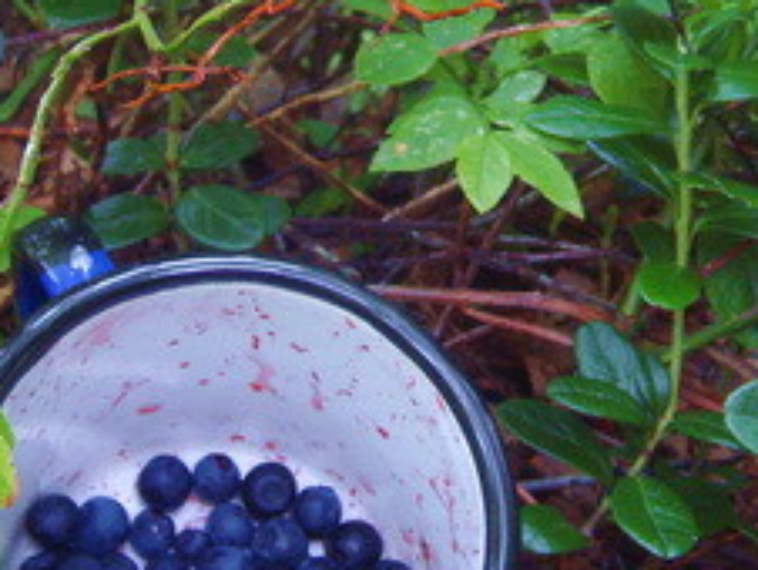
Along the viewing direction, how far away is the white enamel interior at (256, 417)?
Around 407 millimeters.

